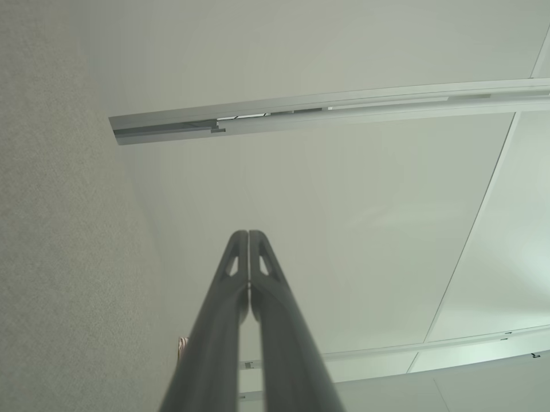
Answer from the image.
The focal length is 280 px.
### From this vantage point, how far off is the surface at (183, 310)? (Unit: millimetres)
The depth is 911 mm.

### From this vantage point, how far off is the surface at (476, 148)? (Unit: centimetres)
Around 68.6 cm.

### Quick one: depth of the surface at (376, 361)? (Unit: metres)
Roughly 1.121 m.

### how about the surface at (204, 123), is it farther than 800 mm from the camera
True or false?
False

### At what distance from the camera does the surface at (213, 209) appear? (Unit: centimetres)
Maybe 72.1 cm.

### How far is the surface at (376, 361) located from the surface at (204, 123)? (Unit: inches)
Looks like 42.7 in.

